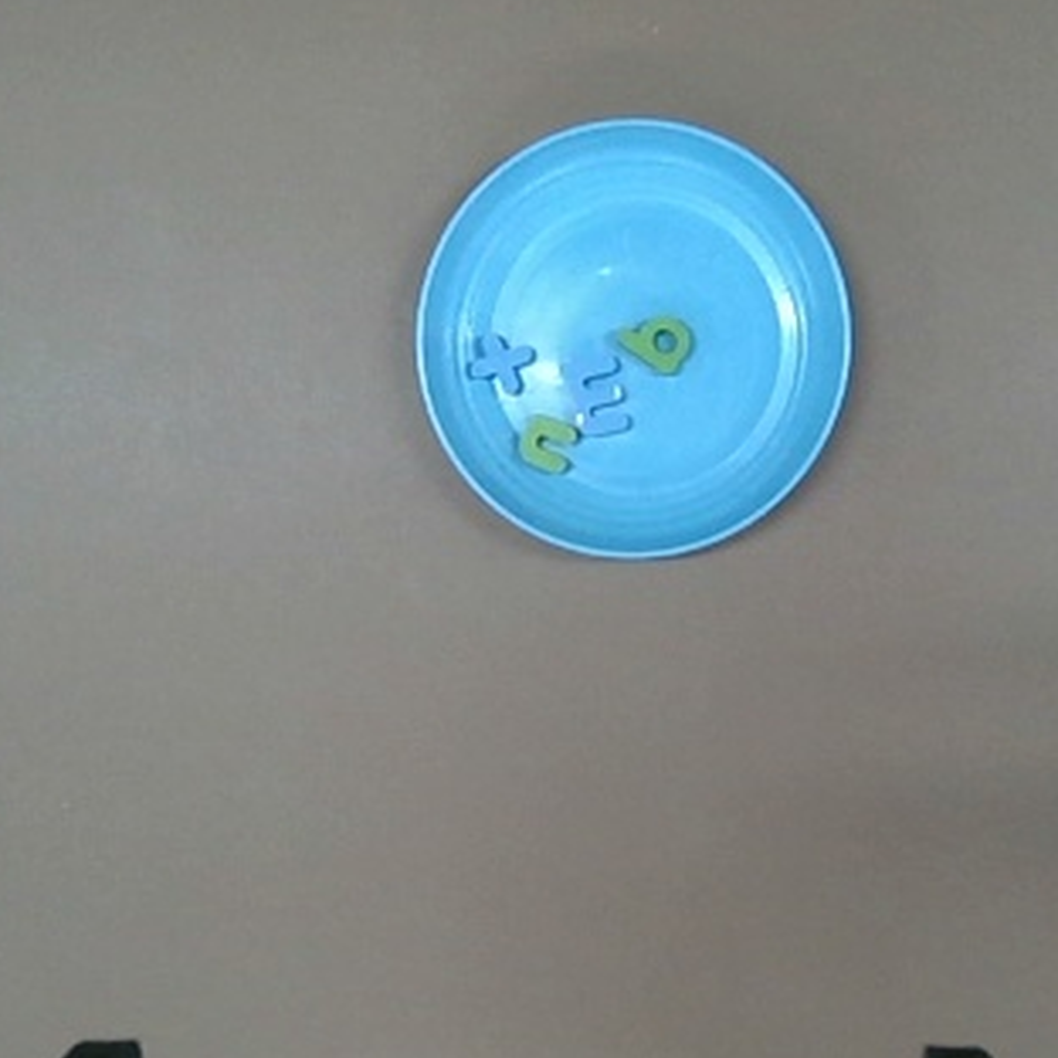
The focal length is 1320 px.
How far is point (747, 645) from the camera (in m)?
0.640
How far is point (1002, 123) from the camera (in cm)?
61.3
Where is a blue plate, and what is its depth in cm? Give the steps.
Position in the image: (629, 320)
Edge pixels: (479, 493), (789, 184)
Apparent size = √((789 - 479)² + (493 - 184)²) = 438 px
Actual size ≈ 20.0 cm
Distance from the camera = focal length · actual size / apparent size = 1320 · 20.0 / 438 = 60.3 cm
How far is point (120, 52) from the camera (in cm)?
61.6
